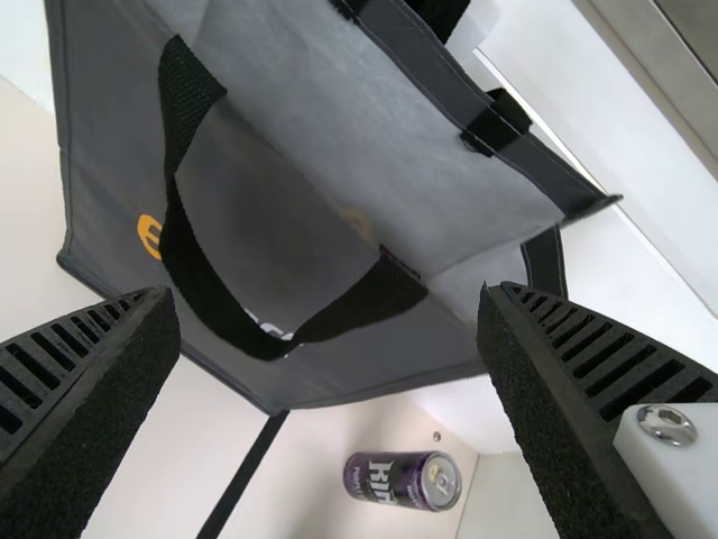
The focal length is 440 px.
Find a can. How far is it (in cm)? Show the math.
Pixel: (422, 482)
Opposite edges: (402, 453), (402, 505)
Size in pixels = 505 − 453 = 52 px
True size ≈ 5.2 cm
Depth = focal length × true size ÷ size in pixels = 440 × 5.2 ÷ 52 = 44.0 cm
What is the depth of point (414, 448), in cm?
61.8
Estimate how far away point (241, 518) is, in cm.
47.1
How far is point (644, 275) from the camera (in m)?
0.336
